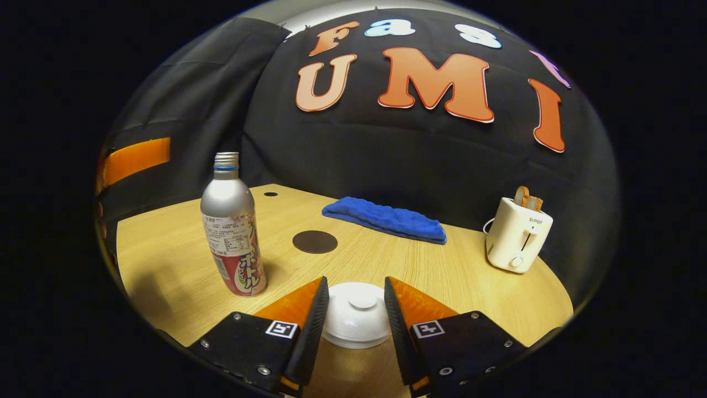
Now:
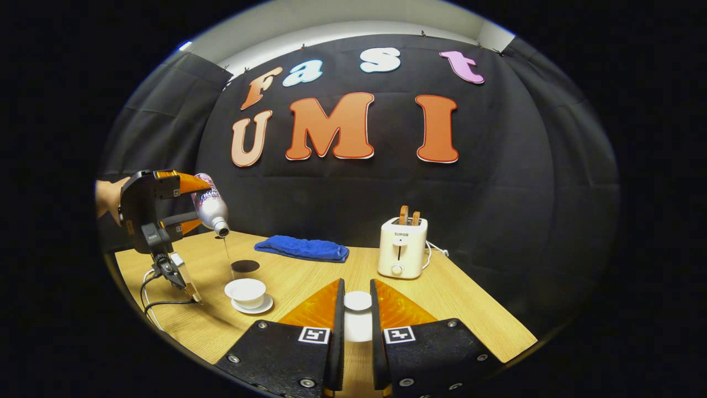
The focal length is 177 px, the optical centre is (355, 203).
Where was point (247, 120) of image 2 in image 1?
[320, 64]
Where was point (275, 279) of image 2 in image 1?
[369, 266]
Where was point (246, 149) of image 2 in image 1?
[318, 93]
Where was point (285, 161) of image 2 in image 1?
[376, 108]
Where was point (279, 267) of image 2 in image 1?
[367, 245]
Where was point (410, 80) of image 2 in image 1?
[517, 62]
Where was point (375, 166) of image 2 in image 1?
[492, 134]
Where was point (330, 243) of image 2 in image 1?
[420, 216]
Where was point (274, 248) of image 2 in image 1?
[353, 215]
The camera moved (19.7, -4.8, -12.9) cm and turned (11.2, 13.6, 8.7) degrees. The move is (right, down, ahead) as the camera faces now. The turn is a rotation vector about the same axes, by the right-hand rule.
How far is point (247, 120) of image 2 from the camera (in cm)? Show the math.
In image 1: (320, 64)
Lens distortion: too large to triangulate
Depth ≈ 73.1 cm
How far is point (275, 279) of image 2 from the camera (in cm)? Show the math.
In image 1: (369, 266)
Lens distortion: too large to triangulate
Depth ≈ 40.0 cm
